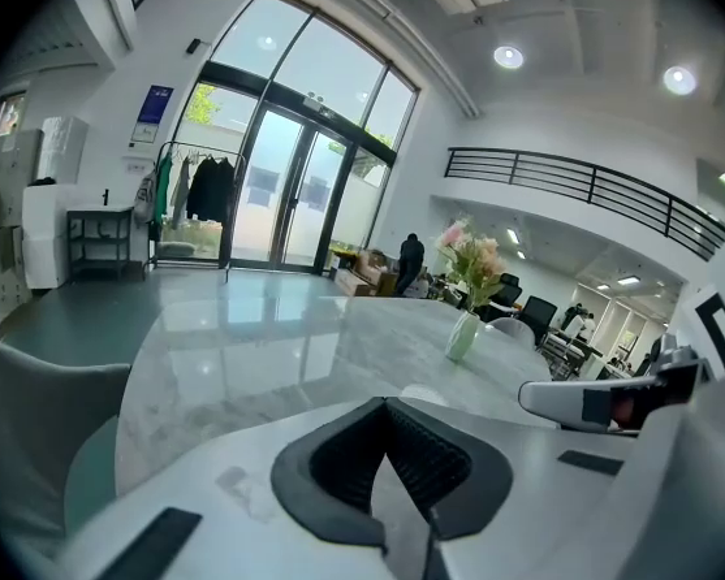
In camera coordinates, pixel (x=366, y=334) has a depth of 46 cm.
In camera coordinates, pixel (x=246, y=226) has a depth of 261 cm.
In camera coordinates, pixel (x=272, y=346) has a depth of 33 cm.
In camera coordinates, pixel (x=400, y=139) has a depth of 342 cm.
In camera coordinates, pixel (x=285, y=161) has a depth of 256 cm.
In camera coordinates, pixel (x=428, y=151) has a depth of 362 cm.
